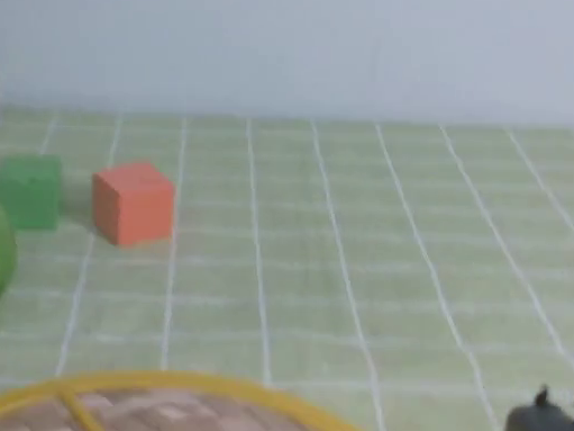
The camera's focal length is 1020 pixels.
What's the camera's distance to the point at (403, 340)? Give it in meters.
0.495 m.
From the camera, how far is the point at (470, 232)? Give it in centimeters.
60.2 cm.
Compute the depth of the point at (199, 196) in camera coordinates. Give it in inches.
24.5 in.
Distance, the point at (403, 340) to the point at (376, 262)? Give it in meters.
0.075 m.
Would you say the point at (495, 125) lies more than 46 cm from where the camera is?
Yep.
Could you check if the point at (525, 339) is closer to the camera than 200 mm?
Nope.
